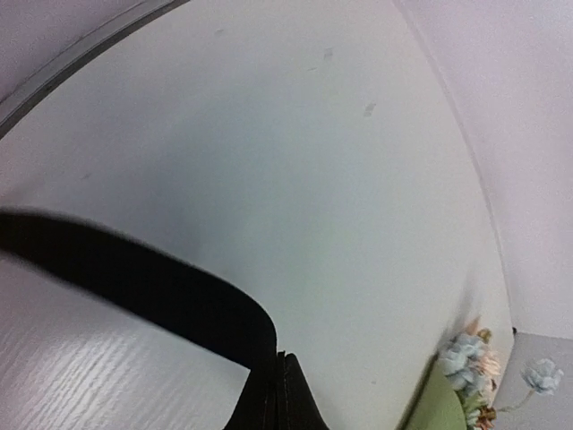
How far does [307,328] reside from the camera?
21.0 cm

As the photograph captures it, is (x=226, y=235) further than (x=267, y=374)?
Yes

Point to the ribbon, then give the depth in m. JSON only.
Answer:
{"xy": [134, 278], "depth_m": 0.141}

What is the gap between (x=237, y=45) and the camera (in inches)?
7.17

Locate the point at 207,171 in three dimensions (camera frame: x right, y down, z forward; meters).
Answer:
(-0.041, -0.022, 0.170)

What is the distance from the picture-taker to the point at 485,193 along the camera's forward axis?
460 millimetres

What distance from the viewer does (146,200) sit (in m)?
0.149

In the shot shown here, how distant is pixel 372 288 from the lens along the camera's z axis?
253 mm

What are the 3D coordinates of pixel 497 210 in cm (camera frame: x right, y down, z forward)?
(43.0, 0.1, 49.4)

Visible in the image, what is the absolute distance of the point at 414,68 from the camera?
32.2 centimetres

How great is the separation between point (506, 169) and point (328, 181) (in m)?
0.407

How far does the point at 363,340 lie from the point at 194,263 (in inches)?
6.74

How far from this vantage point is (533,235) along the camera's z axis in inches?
18.52

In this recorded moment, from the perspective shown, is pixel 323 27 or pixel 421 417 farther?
pixel 421 417

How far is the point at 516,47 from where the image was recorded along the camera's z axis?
27.4 cm

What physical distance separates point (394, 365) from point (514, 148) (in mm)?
382

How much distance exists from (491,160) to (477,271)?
0.623 feet

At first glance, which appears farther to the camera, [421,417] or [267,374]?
[421,417]
